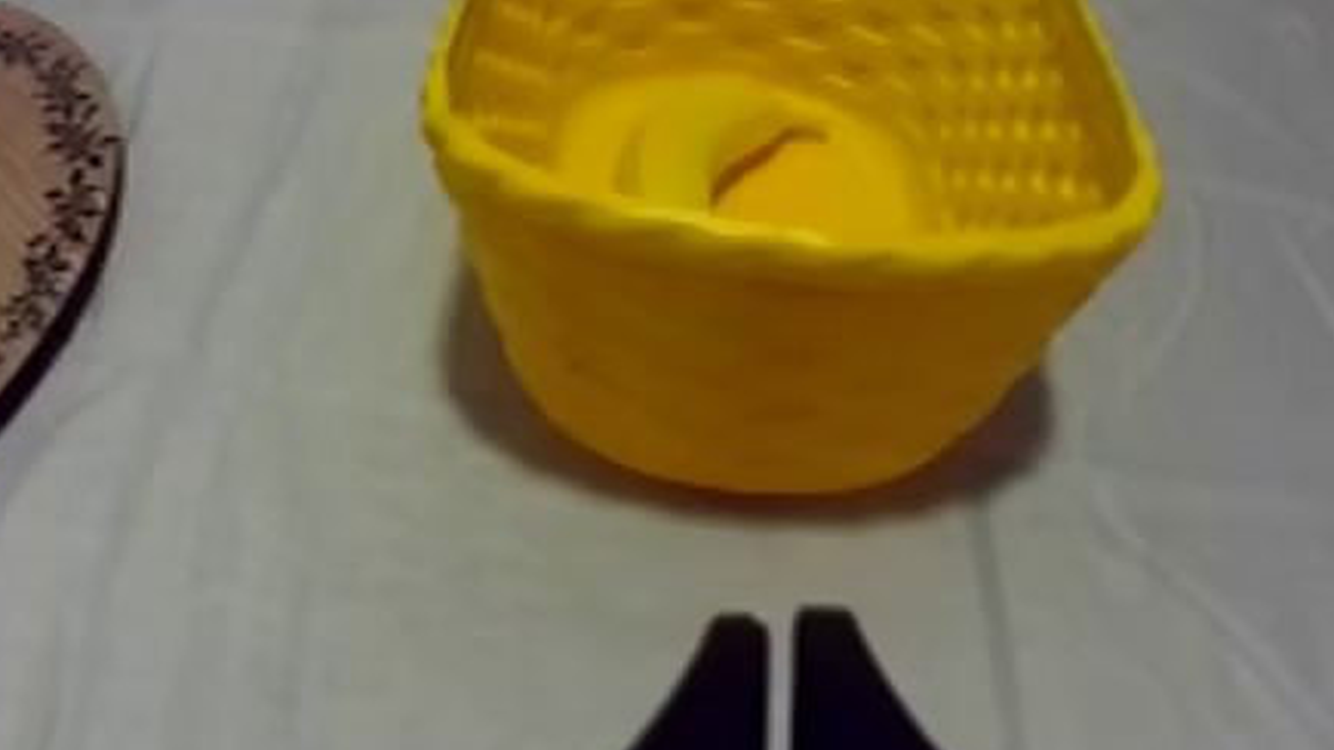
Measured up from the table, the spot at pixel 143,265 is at 0 mm.
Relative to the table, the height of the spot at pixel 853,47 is 32 mm.
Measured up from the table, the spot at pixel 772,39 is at 27 mm.
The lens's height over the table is 259 mm.
